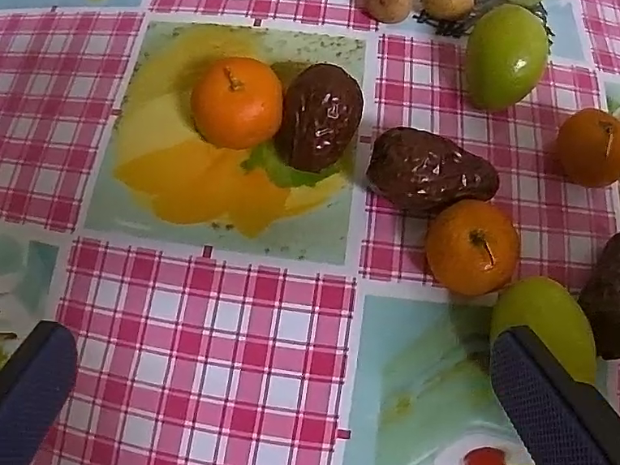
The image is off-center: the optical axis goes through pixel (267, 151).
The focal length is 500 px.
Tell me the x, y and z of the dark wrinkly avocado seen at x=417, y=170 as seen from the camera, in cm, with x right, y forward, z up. (5.1, 18.1, 0.3)
